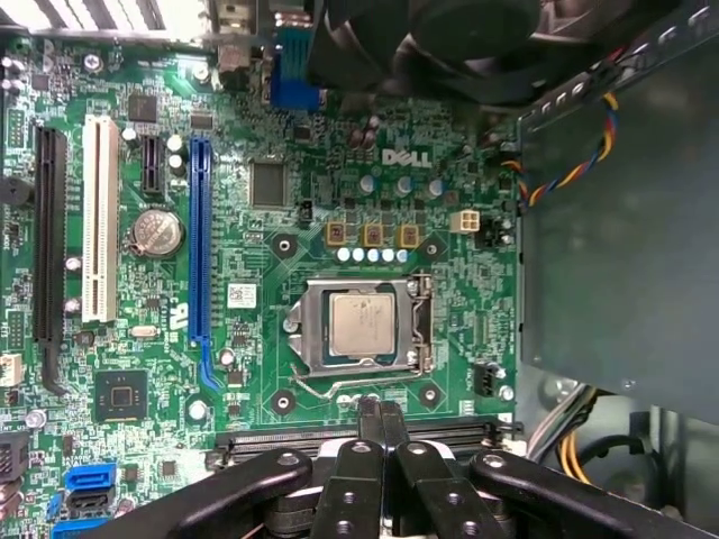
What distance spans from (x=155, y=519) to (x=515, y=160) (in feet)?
0.711

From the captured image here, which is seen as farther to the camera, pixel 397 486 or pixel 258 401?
pixel 258 401

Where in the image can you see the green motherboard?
[258, 337]

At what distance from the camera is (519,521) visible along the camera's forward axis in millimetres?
99

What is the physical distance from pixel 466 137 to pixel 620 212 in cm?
8.8

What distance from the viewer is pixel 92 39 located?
19.4cm

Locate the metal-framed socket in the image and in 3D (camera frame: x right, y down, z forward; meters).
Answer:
(419, 325), at (0.032, 0.024, 0.229)

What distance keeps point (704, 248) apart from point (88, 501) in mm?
259

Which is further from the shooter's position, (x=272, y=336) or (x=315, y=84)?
(x=272, y=336)

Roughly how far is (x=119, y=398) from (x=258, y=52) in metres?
0.172

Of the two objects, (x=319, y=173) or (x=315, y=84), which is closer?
(x=315, y=84)

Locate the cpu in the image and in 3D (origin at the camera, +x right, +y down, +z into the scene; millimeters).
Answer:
(365,325), at (4, 23, 218)

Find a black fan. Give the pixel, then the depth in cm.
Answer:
(472, 34), 13.2 cm

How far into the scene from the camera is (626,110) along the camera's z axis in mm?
181

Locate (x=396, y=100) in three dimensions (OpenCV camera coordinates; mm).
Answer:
(20, -91, 228)

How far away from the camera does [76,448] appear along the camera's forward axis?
0.638ft

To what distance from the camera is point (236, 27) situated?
0.183 m

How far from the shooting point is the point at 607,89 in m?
0.168

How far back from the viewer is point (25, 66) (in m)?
0.191

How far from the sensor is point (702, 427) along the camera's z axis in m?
0.254

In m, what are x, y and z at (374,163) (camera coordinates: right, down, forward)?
(0.009, -0.058, 0.226)
